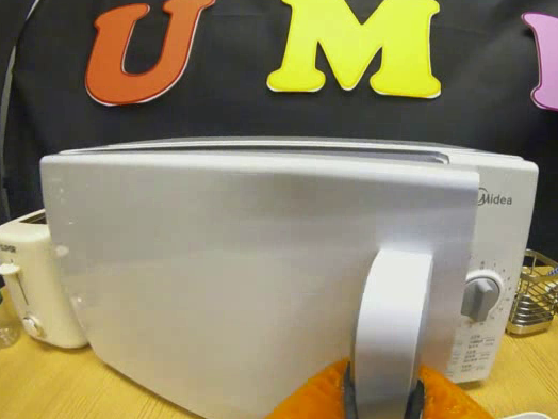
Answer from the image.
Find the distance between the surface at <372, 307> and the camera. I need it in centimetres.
approx. 10.0 cm

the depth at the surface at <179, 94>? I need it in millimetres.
approx. 632 mm

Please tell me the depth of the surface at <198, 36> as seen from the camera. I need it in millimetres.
approx. 609 mm

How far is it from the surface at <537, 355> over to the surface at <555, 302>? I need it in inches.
approx. 3.6 in

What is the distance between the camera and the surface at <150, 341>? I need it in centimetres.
approx. 18.1 cm

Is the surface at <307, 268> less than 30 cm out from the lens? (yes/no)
yes

